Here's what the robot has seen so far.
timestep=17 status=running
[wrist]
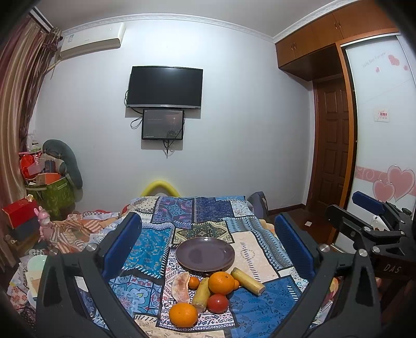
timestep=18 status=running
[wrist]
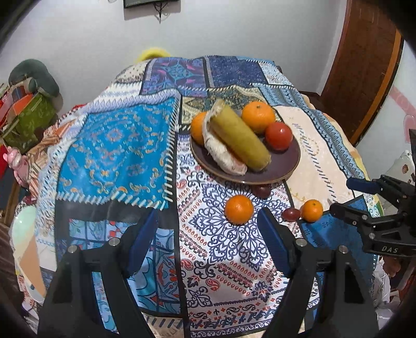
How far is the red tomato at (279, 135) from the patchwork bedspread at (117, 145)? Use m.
About 0.27 m
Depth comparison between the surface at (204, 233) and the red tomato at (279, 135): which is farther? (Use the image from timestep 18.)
The red tomato at (279, 135)
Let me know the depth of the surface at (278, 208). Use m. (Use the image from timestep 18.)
About 0.21 m
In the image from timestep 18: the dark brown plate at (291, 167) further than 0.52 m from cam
No
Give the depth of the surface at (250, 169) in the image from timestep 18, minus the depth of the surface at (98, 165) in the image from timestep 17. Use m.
-1.10 m
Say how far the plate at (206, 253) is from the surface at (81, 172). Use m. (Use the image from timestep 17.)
About 1.57 m
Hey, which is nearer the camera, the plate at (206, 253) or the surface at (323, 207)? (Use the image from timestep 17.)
The plate at (206, 253)
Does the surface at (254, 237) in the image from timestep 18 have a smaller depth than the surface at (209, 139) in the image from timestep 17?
Yes
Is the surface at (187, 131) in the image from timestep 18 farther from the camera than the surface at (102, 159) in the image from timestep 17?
No
